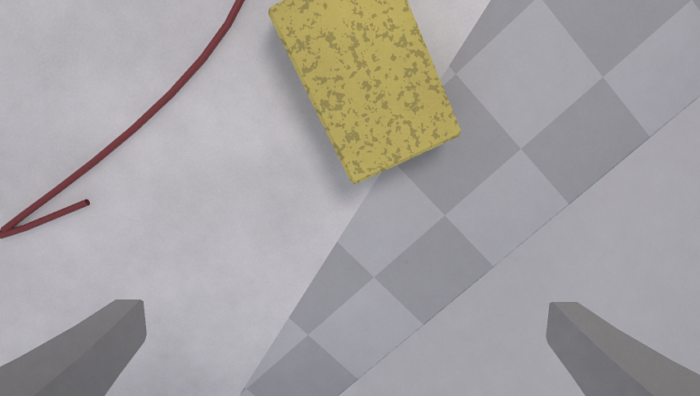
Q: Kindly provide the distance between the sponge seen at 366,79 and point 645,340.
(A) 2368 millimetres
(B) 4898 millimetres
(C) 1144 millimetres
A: (C)
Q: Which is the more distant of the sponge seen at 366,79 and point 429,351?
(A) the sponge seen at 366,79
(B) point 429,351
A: (B)
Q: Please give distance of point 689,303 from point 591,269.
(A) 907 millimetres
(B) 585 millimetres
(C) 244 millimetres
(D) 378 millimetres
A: (C)
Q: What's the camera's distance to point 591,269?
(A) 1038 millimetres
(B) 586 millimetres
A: (A)
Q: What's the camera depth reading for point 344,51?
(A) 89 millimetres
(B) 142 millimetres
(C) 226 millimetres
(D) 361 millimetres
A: (C)
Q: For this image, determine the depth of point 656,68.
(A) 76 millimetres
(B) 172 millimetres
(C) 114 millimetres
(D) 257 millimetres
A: (D)
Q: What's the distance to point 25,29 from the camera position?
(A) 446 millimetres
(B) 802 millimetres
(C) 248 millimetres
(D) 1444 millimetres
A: (C)
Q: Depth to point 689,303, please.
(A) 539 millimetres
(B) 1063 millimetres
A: (B)
